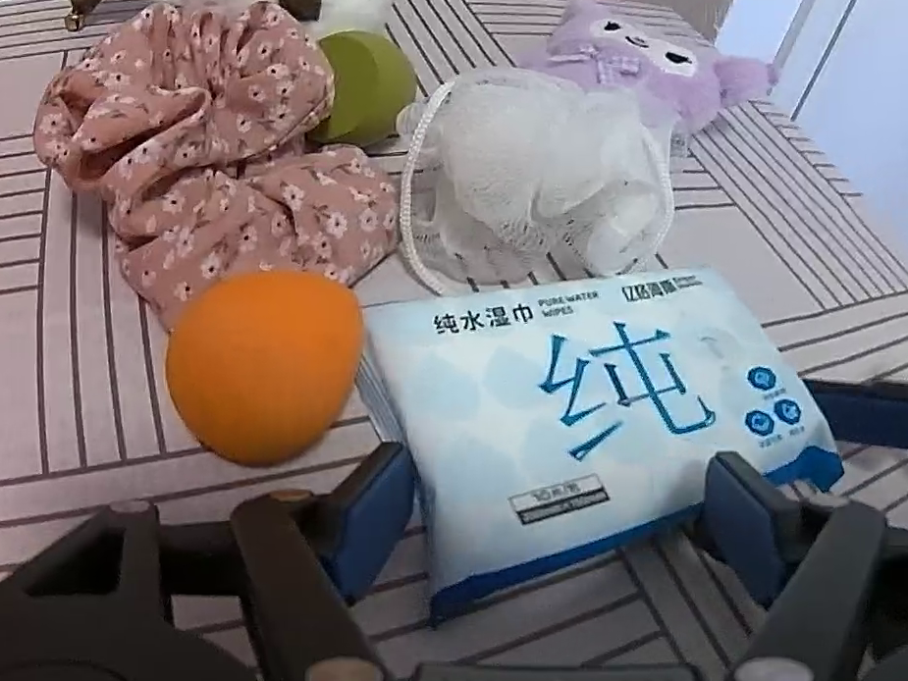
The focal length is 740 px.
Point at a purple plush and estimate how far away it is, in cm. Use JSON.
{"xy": [598, 49], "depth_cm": 28.2}
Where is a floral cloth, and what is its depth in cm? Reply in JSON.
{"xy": [184, 121], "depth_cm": 16.9}
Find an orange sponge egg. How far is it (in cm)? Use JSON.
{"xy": [260, 359], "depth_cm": 14.0}
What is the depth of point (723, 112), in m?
0.353
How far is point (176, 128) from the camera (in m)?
0.168
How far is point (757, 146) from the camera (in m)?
0.338
